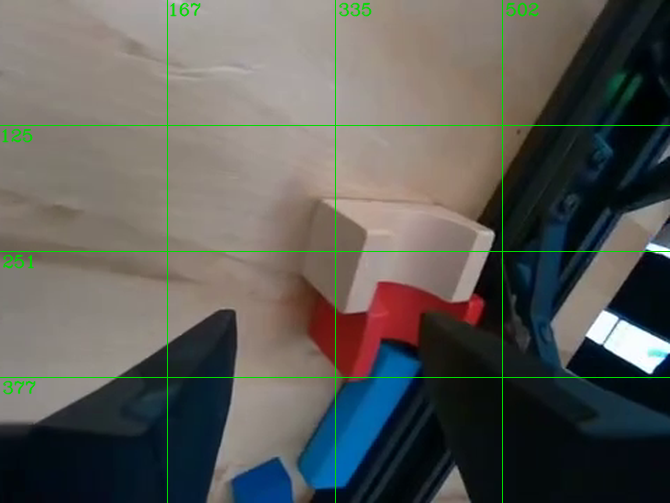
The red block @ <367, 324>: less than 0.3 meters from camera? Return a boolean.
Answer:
true
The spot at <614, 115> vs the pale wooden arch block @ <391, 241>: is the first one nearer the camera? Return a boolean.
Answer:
false
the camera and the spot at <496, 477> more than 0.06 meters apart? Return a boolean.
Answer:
true
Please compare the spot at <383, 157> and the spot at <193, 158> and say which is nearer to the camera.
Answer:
the spot at <193, 158>
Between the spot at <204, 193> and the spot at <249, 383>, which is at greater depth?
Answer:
the spot at <249, 383>
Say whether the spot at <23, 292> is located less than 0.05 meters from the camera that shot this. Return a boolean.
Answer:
false
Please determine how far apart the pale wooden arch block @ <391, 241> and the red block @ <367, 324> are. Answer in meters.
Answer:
0.033 meters
